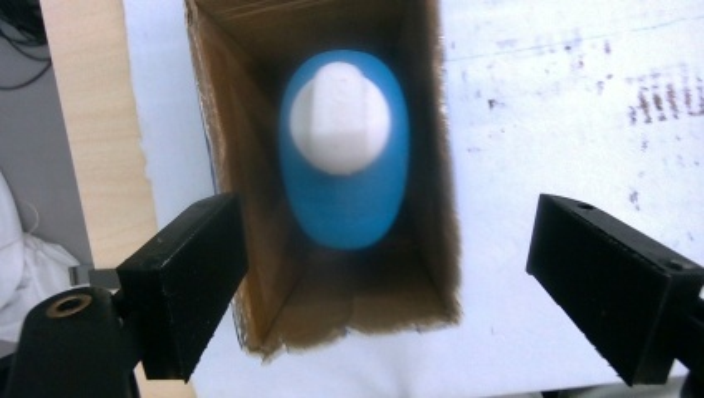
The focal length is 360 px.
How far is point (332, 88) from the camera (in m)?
0.110
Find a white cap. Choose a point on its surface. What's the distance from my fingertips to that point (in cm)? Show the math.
Where the fingertips would meet: pixel (385, 220), depth ≈ 11.2 cm
White cap: pixel (344, 116), depth ≈ 11.2 cm
Forward = object depth - fingertip depth = 11.2 - 11.2 = 0.0 cm
Right of the fingertips ≈ -1.3 cm
Down from the fingertips ≈ -3.2 cm
Total distance = √(forward² + right² + down²) = √(0.0² + (-1.3)² + (-3.2)²) = 3.5 cm
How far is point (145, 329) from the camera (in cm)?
6.7
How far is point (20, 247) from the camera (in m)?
0.923
